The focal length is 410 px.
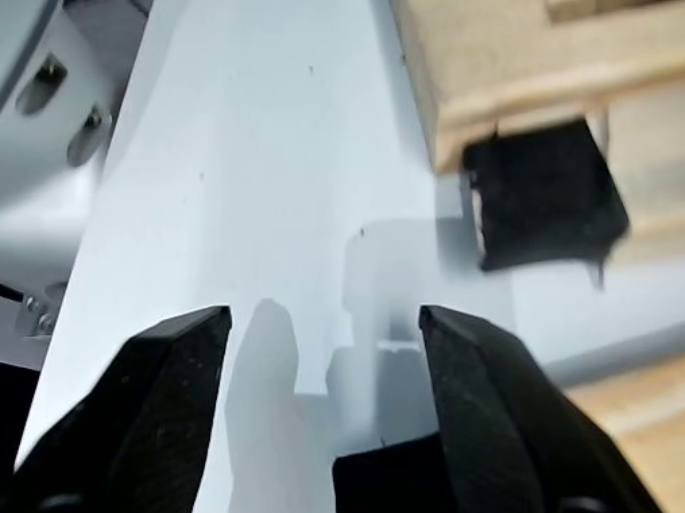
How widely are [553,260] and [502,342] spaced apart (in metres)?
0.05

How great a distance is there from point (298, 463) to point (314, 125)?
0.373 feet

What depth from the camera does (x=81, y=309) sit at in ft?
0.47

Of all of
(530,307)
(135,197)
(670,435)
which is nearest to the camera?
(670,435)

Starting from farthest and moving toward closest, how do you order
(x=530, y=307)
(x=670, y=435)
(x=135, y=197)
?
1. (x=135, y=197)
2. (x=530, y=307)
3. (x=670, y=435)

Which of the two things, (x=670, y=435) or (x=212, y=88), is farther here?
(x=212, y=88)

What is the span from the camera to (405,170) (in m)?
0.14

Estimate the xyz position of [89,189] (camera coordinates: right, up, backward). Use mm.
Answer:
(-98, 26, -161)

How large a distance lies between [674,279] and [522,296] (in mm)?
36

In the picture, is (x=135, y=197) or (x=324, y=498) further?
(x=135, y=197)

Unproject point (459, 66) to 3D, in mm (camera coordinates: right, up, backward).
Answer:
(32, 52, -119)

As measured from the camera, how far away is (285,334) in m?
0.12

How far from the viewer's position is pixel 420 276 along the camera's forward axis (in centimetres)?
12.2

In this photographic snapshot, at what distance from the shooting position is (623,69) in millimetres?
109

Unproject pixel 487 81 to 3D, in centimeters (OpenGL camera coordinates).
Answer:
(3.9, 4.7, -11.5)

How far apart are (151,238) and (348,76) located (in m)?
0.10

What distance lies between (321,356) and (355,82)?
0.10 m

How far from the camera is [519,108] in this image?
0.12 meters

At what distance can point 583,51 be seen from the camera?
0.367 feet

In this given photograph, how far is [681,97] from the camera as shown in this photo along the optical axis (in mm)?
112

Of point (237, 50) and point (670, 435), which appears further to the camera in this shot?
point (237, 50)

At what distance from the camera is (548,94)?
11.3 cm
